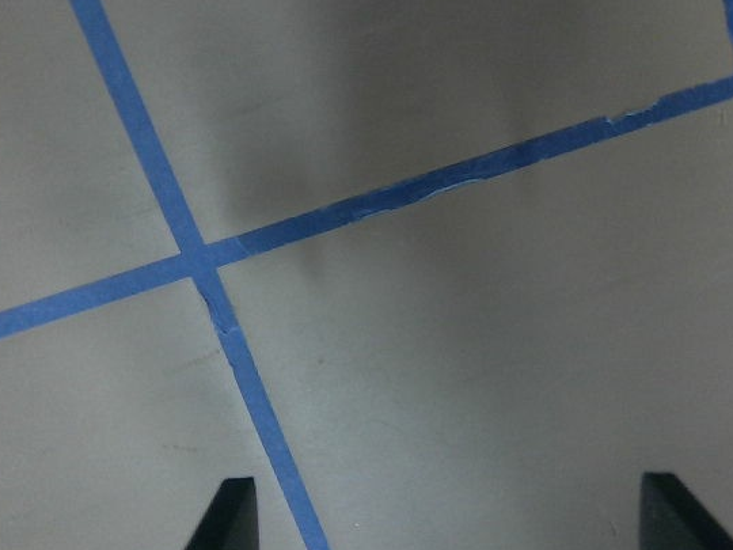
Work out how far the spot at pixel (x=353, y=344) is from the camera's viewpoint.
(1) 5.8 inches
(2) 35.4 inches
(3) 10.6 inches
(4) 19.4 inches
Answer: (3)
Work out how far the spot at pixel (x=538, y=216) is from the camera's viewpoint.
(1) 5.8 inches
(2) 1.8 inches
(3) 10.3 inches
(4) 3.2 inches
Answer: (3)
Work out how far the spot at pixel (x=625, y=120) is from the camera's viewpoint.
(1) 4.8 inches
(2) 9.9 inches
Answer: (2)
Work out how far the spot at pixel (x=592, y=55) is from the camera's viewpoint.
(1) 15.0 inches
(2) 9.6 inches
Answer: (2)
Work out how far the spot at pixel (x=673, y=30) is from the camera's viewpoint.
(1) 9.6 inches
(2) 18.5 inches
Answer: (1)
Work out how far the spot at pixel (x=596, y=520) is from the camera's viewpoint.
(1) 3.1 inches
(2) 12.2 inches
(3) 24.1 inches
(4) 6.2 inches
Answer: (2)
